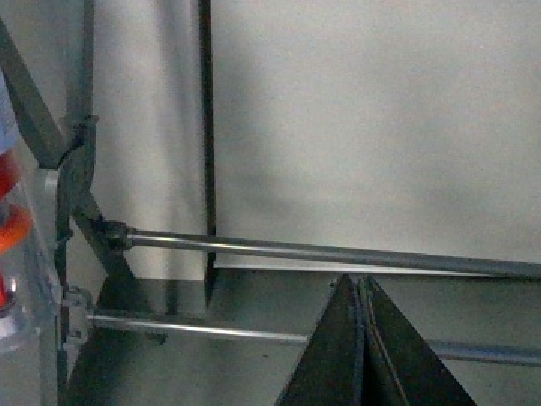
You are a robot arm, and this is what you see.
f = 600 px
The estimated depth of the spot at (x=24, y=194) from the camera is 0.437 m.
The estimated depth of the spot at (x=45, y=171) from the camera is 0.731 m.
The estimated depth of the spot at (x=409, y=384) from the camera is 0.074 m.
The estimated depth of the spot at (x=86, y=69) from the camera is 0.824 m.
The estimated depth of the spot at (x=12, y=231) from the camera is 0.428 m.
